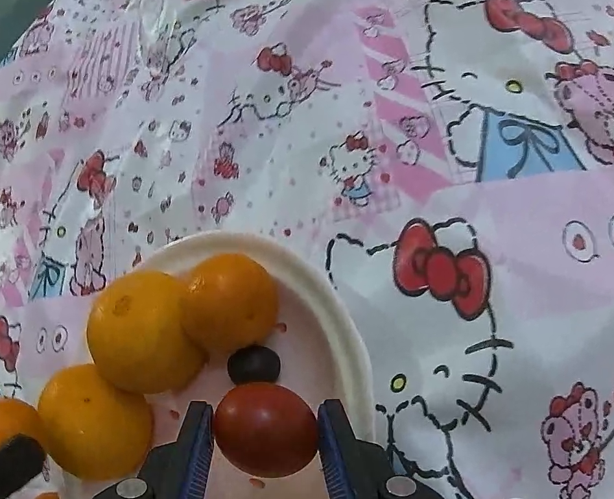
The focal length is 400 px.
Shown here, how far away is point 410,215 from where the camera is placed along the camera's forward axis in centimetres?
16.6

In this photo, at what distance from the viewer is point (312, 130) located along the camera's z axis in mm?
211

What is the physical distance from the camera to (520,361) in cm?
12.1

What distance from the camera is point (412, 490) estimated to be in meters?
0.071

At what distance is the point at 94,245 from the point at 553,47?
1.026ft

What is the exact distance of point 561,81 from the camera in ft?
0.506

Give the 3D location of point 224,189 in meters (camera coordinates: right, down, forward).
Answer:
(-0.047, -0.035, 0.227)

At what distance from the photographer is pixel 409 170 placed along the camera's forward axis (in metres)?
0.175

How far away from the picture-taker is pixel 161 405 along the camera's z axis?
0.643 feet

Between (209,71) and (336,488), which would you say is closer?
(336,488)

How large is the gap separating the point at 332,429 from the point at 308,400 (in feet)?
0.218

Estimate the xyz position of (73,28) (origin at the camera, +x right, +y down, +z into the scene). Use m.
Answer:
(-0.281, -0.299, 0.392)

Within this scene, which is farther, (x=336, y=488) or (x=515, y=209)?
(x=515, y=209)

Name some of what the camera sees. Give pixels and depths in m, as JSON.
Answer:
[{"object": "plate", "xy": [345, 348], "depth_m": 0.145}, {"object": "red tomato", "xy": [266, 430], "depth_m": 0.103}]

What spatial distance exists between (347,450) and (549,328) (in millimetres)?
87

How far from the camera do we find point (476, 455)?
121 millimetres

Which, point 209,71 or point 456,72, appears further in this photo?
point 209,71

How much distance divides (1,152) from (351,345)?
454 millimetres
